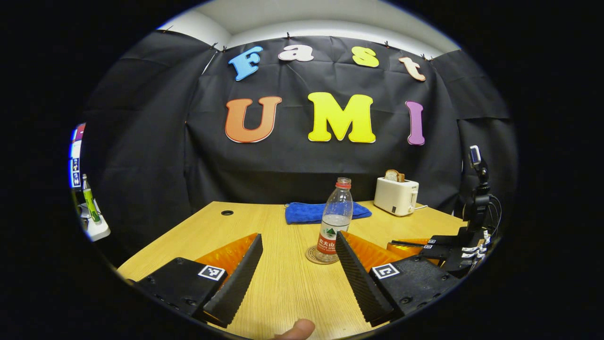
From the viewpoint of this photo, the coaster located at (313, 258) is 0.294 metres away.
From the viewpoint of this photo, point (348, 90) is 0.644 metres away.
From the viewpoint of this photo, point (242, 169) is 0.673 metres away.
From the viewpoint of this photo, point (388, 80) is 0.621 metres away.
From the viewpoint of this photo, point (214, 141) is 0.652 metres away.
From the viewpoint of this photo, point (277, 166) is 0.670 metres away.
